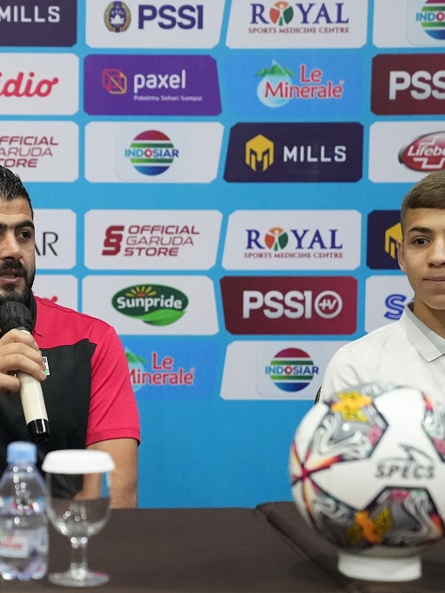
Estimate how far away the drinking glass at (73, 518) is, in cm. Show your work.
Edges: (76, 449), (76, 587)
Physical size ~ 16.7 cm
Size in pixels = 587 - 449 = 138 px
Focal length ~ 1730 px
Depth = focal length * physical size / size in pixels = 1730 * 16.7 / 138 = 209.4 cm
